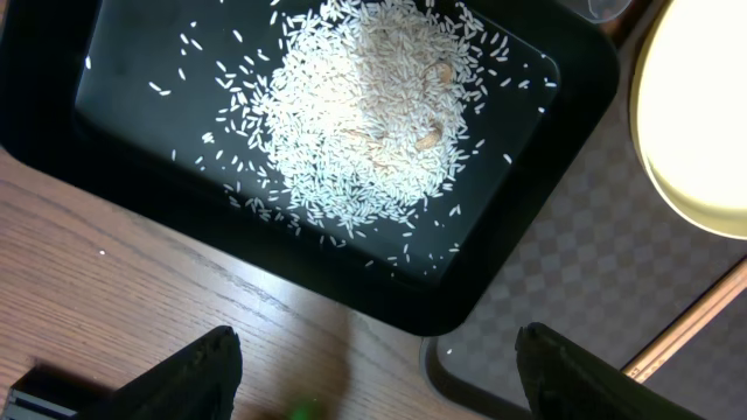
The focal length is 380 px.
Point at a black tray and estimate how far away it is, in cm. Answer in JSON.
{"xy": [560, 128], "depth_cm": 21.7}
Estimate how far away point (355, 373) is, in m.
0.284
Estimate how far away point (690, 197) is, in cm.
23.9
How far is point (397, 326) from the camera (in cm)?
22.1
